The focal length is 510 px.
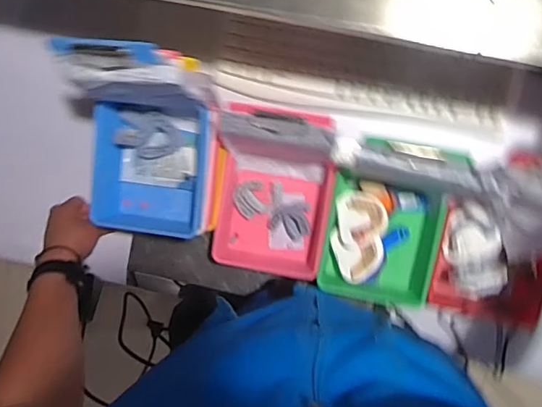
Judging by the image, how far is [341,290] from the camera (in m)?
0.713

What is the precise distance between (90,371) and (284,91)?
558 mm

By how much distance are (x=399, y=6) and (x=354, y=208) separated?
0.929 feet

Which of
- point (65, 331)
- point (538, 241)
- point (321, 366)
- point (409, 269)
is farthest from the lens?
point (409, 269)

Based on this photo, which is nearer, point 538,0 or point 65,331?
point 538,0

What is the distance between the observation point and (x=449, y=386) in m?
0.440

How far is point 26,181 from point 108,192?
293mm

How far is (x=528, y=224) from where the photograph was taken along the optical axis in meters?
0.659

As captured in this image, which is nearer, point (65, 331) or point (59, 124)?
point (65, 331)

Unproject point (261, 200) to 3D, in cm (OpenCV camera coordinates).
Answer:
(-1.4, -0.4, 77.0)

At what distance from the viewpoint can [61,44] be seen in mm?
529

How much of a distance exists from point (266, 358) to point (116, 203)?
1.230 ft

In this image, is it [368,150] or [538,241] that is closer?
[368,150]

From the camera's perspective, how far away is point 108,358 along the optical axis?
0.875 m

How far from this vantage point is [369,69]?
2.320ft

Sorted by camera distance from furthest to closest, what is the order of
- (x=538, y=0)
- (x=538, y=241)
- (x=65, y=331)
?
(x=538, y=241)
(x=65, y=331)
(x=538, y=0)

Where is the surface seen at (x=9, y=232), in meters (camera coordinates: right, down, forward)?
(-0.461, 0.052, 0.895)

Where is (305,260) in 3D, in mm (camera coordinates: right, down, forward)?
(51, 85, 756)

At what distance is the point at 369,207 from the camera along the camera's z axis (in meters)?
0.703

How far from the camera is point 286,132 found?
588 millimetres

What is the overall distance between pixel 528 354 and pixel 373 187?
349 mm

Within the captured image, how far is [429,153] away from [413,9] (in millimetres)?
152

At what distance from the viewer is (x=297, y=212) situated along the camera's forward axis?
2.466 feet
